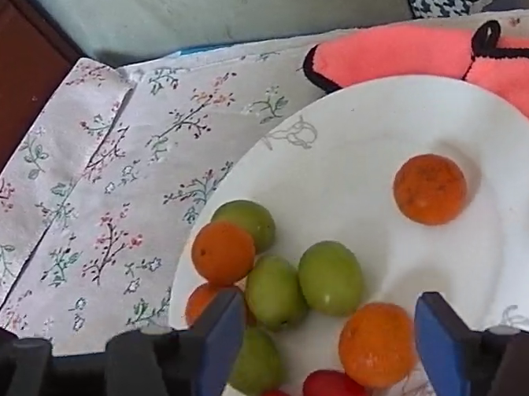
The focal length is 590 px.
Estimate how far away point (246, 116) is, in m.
0.396
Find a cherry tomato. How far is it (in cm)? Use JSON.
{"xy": [330, 392], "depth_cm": 21.6}
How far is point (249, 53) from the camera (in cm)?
43.2
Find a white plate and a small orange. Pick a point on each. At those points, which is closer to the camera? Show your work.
White plate: pixel (325, 168), depth ~ 30.8 cm
Small orange: pixel (378, 339), depth ~ 21.0 cm
Compare the depths: 21.0 < 30.8
Closer to the camera: small orange
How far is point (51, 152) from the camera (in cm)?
45.3
